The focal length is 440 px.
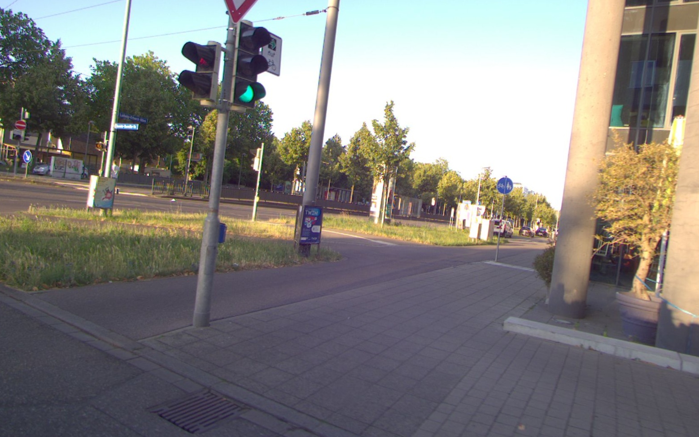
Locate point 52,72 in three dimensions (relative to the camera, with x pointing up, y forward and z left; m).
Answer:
(13.32, 43.72, 27.84)

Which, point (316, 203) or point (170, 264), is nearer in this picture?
point (170, 264)

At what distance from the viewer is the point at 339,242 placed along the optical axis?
1538cm

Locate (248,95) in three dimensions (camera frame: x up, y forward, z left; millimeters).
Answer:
(1222, 4633, 1030)

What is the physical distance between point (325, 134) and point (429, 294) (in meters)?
4.79

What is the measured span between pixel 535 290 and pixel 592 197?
11.1 feet

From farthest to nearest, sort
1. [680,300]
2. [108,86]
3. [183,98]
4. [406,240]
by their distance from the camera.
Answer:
[183,98]
[108,86]
[406,240]
[680,300]

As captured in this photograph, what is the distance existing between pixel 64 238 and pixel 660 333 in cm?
1026

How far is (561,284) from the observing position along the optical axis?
7404mm

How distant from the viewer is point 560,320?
7102mm

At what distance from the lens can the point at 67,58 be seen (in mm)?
45358

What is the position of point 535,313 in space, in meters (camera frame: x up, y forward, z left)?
(-1.55, 7.32, -3.16)

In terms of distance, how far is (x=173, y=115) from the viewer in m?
58.5

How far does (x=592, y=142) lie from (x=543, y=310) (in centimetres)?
299

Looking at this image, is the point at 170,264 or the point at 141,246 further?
the point at 141,246

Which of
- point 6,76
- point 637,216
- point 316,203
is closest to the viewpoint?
point 637,216

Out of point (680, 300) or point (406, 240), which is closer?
point (680, 300)

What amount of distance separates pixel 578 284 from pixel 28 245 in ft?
30.3

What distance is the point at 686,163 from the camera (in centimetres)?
540

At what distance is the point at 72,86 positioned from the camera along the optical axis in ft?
145

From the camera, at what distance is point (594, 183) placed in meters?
7.17

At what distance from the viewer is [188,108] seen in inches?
2472

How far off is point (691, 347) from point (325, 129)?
8134 millimetres
